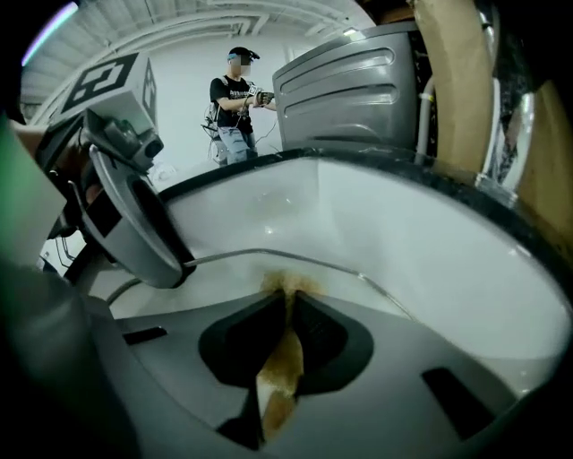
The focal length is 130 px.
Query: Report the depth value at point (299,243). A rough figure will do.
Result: About 7 inches
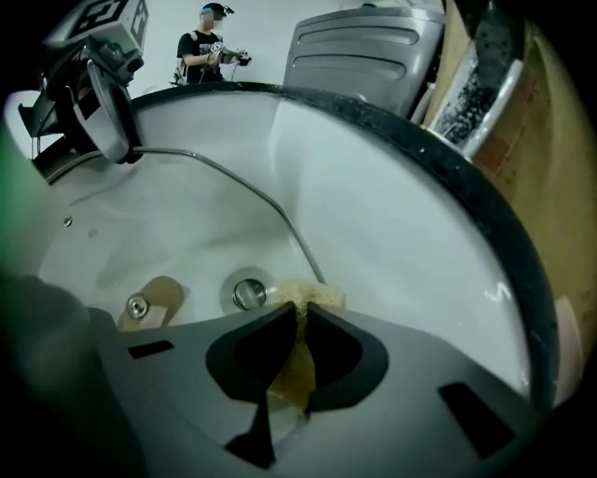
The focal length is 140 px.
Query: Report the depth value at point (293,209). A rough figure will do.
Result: About 7 inches
